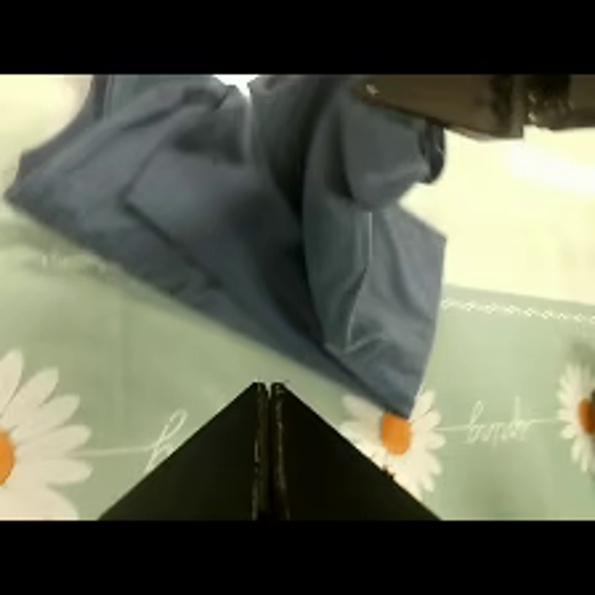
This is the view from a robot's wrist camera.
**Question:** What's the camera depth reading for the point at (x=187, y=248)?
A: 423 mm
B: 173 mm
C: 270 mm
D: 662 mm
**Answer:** A

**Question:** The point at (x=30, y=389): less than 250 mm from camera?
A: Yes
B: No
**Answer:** B

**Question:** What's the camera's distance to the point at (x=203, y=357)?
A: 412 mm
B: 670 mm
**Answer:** A

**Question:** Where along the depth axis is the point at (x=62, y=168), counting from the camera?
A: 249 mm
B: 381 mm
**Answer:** B

